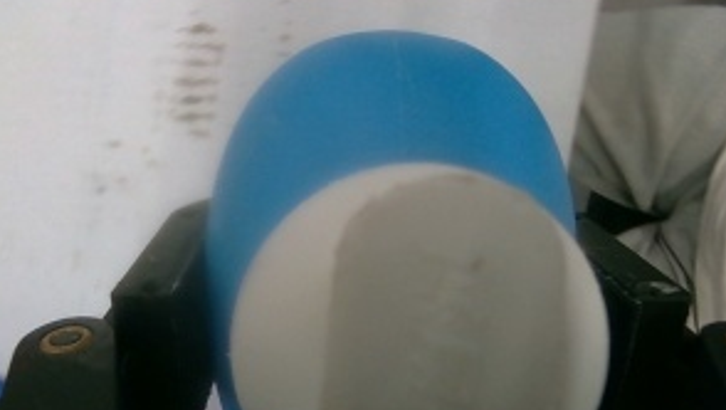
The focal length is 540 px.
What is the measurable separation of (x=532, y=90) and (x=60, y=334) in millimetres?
313

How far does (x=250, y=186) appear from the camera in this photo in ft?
0.261

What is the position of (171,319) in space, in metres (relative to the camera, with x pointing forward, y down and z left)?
(0.072, 0.016, 0.027)

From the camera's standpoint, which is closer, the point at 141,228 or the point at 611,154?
the point at 141,228

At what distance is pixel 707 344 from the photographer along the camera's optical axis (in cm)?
7.4

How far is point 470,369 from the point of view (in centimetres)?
6.6

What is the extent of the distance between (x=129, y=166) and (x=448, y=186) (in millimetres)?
323

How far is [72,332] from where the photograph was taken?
2.76 inches

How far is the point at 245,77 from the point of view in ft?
1.109

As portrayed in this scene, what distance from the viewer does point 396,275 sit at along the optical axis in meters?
0.064

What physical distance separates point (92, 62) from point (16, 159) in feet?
0.278

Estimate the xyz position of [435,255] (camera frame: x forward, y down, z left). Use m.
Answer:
(0.064, 0.006, -0.008)

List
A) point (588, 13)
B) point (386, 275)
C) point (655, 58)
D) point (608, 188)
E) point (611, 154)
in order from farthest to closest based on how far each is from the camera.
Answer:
point (608, 188) → point (611, 154) → point (655, 58) → point (588, 13) → point (386, 275)

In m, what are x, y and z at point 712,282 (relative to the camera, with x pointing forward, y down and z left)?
(0.450, 0.063, -0.279)

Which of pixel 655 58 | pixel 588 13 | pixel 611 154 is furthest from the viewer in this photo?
pixel 611 154

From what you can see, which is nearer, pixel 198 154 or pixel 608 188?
pixel 198 154

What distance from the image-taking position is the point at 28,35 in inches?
13.42

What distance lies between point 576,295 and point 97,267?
1.134 feet

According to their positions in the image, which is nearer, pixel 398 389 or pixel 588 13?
pixel 398 389

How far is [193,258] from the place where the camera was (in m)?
0.081

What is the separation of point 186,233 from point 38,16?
1.108 feet

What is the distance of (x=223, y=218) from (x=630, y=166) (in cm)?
47.9

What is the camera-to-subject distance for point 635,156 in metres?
0.481
